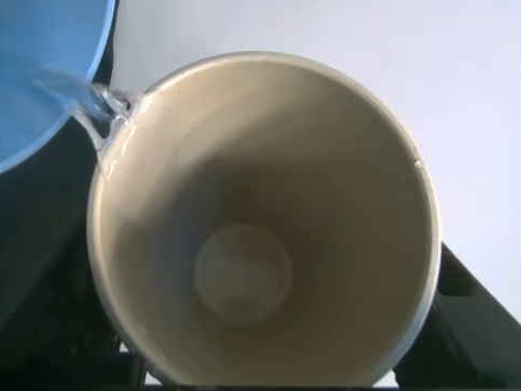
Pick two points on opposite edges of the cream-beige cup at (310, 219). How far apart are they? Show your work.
Physical size: about 7.3 cm
Edges: (88, 219), (437, 219)
Apparent size = 437 - 88 = 349 px
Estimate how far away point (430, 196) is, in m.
0.075
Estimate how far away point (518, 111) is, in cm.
34.1
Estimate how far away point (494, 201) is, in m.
0.332
